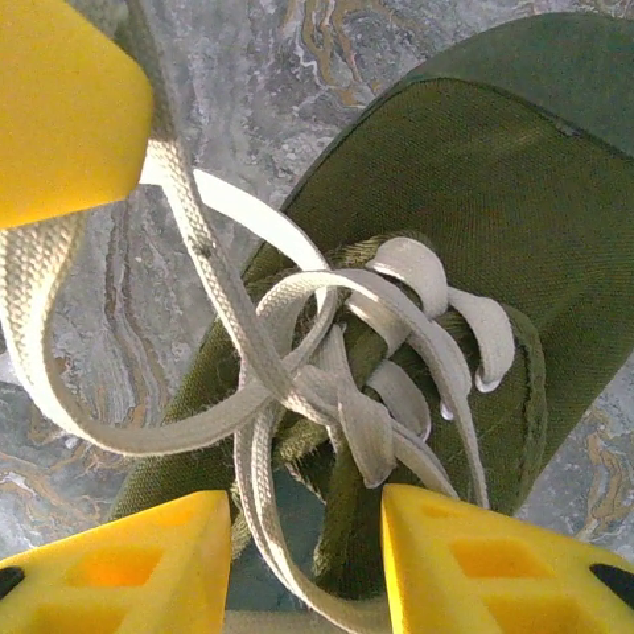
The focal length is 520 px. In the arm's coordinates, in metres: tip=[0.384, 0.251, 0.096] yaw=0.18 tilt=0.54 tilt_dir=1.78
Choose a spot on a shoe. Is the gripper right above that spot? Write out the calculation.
Shoe: pixel (536, 211)
Going straight down, the gripper lands at: (306, 500)
Gap right in the image ≈ 0.059 m
Gap up in the image ≈ 0.065 m
Image right, in the arm's axes = (cos(yaw), sin(yaw)) = (cos(0.18), sin(0.18)) = (0.984, 0.179)
Image up, in the arm's axes = (-sin(yaw), cos(yaw)) = (-0.179, 0.984)
Move = gap right * image right + gap up * image up = 0.059 * (0.984, 0.179) + 0.065 * (-0.179, 0.984) = (0.046, 0.075) m
Goal = tip + move = (0.384, 0.251) + (0.046, 0.075) = (0.430, 0.326) m
Distance to move = sqrt(0.046^2 + 0.075^2) = 0.088 m
Lined up (within 0.02 m)? 0.088 >= 0.02, so no
